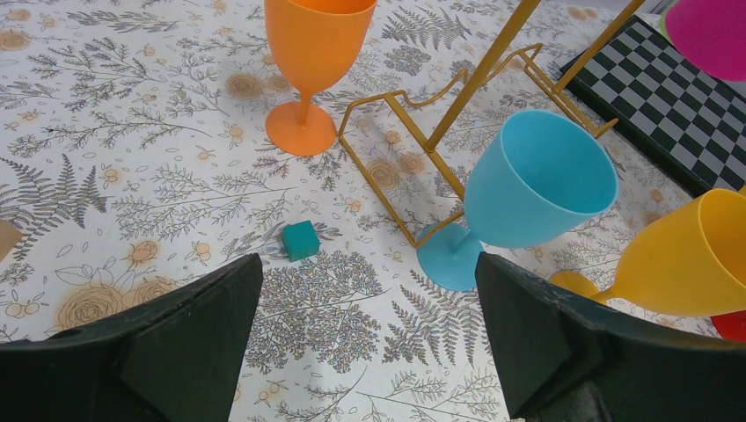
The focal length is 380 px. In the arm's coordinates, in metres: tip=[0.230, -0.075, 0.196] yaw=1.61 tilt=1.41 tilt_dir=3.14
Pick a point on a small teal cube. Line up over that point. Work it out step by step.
Small teal cube: at (302, 241)
Going straight down, the gripper lands at: (314, 351)
Gap right in the picture ≈ -0.021 m
Gap up in the picture ≈ 0.085 m
Picture right, in the arm's axes = (cos(yaw), sin(yaw)) = (cos(1.61), sin(1.61)) = (-0.039, 0.999)
Picture up, in the arm's axes = (-sin(yaw), cos(yaw)) = (-0.999, -0.039)
Move = gap right × picture right + gap up × picture up = -0.021 × (-0.039, 0.999) + 0.085 × (-0.999, -0.039) = (-0.084, -0.024) m
New position = tip + move = (0.230, -0.075) + (-0.084, -0.024) = (0.146, -0.099) m
Distance to move = √((-0.084)² + (-0.024)²) = 0.087 m
Lined up already (within 0.02 m)? 0.087 ≥ 0.02, so no
